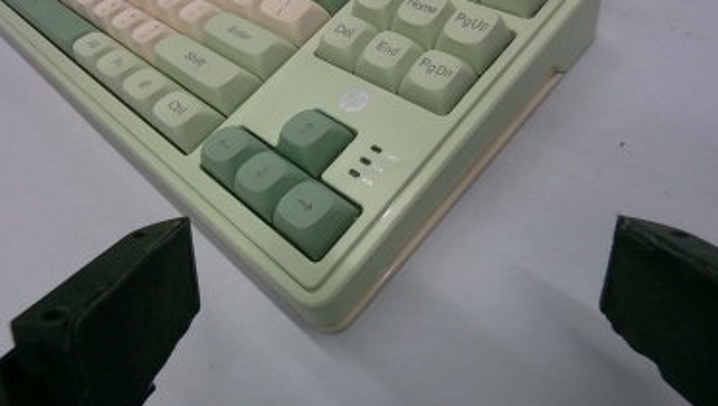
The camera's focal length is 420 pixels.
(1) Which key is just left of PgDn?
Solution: The End key
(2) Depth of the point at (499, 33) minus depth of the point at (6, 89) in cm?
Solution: -9.6 centimeters
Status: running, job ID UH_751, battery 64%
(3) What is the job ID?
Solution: The job ID is UH_751.
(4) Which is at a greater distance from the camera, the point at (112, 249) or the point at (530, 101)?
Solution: the point at (530, 101)
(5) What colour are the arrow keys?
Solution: Dark green
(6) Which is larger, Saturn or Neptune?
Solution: Saturn
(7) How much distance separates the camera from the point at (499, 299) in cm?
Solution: 11.8 centimeters
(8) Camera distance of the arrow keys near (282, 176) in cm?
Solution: 12.0 centimeters
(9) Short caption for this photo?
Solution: Corner of a computer keyboard
